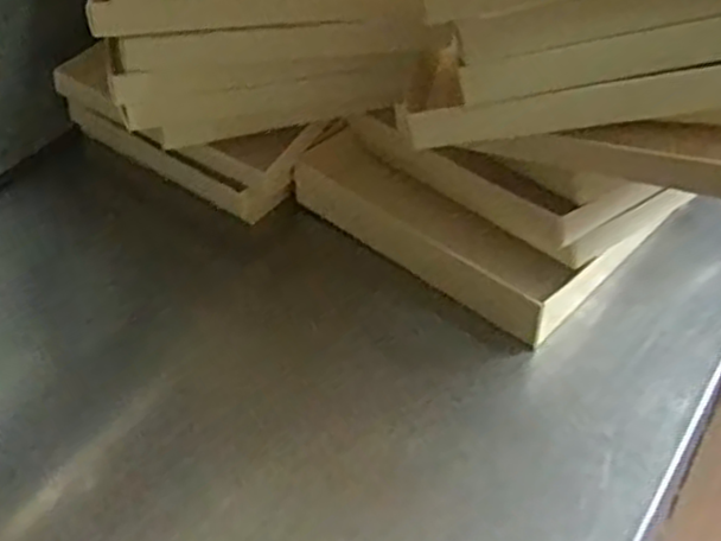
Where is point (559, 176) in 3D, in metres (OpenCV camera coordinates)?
(0.122, -0.061, 0.567)

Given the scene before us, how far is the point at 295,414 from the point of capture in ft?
1.886

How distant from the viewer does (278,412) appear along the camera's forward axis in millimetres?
575

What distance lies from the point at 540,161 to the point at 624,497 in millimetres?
201

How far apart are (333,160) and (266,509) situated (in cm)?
25.6

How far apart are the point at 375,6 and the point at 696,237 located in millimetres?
340

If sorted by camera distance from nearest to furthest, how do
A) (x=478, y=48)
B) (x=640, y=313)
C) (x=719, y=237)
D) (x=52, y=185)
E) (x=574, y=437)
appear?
1. (x=478, y=48)
2. (x=574, y=437)
3. (x=640, y=313)
4. (x=719, y=237)
5. (x=52, y=185)

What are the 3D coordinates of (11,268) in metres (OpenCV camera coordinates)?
(-0.329, 0.000, 0.781)

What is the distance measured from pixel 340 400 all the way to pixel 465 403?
78mm

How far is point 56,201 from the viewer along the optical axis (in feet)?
2.614

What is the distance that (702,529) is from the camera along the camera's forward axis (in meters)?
1.433

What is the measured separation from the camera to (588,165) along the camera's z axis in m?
0.543

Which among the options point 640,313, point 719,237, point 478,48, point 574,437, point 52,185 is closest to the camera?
point 478,48

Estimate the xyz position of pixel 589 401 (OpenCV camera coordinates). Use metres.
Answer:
(0.140, 0.079, 0.592)

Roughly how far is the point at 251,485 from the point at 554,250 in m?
0.247

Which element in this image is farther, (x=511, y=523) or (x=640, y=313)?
(x=640, y=313)

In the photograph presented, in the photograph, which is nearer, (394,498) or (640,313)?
(394,498)

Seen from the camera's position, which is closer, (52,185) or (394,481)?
(394,481)

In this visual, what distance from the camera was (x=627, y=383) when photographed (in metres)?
0.605

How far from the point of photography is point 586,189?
0.565 m

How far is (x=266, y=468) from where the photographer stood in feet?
1.777

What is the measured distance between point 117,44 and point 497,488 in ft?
1.214

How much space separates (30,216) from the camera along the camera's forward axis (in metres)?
0.786
